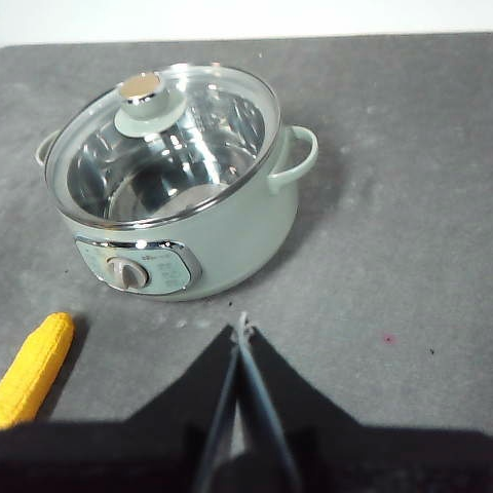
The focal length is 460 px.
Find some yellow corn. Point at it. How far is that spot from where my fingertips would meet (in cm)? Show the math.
Where the fingertips would meet: pixel (244, 334), depth ≈ 13.4 cm
Yellow corn: pixel (15, 400), depth ≈ 42.1 cm
Forward = object depth − fingertip depth = 42.1 − 13.4 = 28.7 cm
Right of the fingertips ≈ -20.6 cm
Down from the fingertips ≈ 11.4 cm
Total distance = √(forward² + right² + down²) = √(28.7² + (-20.6)² + 11.4²) = 37.1 cm
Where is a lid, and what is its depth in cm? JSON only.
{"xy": [171, 141], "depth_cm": 52.8}
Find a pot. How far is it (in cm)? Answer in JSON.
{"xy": [171, 177], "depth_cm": 56.1}
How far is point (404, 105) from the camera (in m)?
0.614
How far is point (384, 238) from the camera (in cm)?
48.8
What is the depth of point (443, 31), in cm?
70.0
